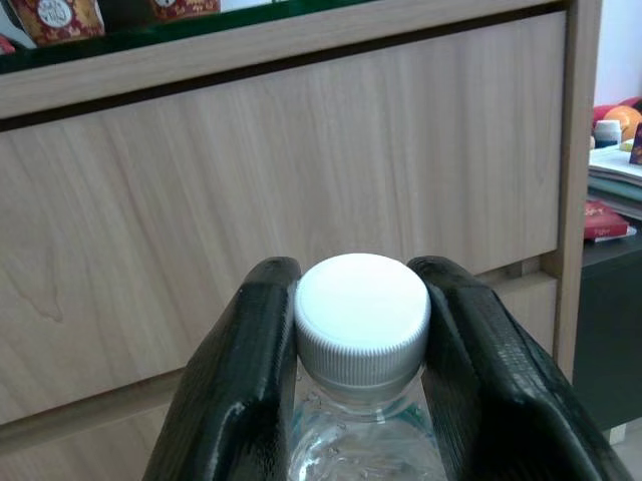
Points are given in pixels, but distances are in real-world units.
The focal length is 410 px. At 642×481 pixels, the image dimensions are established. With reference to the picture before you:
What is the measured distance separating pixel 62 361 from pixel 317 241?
0.16 meters

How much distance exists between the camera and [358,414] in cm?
8.6

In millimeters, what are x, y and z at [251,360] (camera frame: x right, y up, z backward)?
(-11, -18, -60)

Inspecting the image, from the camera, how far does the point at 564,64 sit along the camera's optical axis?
0.789 feet

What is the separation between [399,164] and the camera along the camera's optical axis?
23.3 cm

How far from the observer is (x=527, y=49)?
22.8 cm

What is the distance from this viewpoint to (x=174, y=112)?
7.61 inches

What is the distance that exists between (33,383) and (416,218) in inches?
9.34

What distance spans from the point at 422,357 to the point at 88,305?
0.20 metres

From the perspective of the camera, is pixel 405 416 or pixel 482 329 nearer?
pixel 482 329

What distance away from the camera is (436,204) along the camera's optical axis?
0.819ft

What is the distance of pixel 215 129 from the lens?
0.658ft

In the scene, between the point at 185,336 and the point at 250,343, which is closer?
the point at 250,343

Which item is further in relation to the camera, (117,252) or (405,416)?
(117,252)

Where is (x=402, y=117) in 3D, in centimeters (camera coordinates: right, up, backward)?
(4.3, 6.5, -22.3)

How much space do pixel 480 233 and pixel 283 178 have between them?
0.14 m

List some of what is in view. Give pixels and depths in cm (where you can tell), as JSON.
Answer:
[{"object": "white cap", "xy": [361, 306], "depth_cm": 7.8}, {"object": "clear plastic bottle", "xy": [361, 441]}]

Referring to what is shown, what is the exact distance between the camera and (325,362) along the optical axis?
0.08m
